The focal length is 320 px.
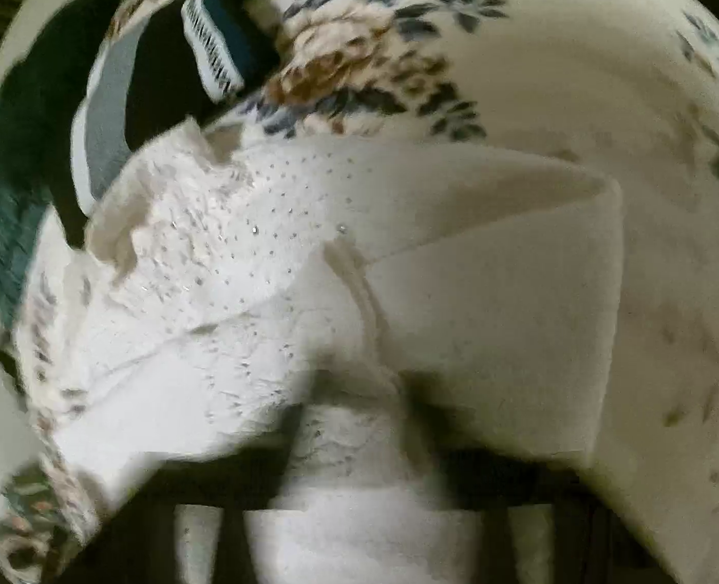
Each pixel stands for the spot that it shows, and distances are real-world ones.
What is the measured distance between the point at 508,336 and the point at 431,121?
12.0cm

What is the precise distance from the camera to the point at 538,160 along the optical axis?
0.13 m

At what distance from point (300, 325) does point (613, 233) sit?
17.5cm

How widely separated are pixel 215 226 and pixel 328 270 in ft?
0.27

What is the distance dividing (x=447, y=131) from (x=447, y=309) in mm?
95

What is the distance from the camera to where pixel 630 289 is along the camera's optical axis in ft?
0.38

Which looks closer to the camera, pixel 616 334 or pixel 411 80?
pixel 616 334

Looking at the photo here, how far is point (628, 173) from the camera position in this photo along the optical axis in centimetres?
11.6

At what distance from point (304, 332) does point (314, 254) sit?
0.04 metres

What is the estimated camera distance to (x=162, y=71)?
0.594 feet

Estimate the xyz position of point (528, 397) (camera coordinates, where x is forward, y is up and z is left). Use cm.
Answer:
(13.0, -5.0, -8.0)

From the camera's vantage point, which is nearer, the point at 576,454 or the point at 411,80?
the point at 576,454

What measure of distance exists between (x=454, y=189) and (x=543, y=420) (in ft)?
0.40

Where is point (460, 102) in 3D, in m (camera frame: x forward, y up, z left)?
(0.150, 0.107, -0.056)

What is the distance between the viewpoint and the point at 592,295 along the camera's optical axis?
4.86 inches

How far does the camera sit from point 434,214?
152 millimetres

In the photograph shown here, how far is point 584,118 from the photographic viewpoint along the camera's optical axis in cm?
12.5

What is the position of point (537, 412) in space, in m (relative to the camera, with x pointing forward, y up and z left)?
(0.128, -0.058, -0.085)

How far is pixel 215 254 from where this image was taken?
18.6 centimetres

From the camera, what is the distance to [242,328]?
18.6 centimetres
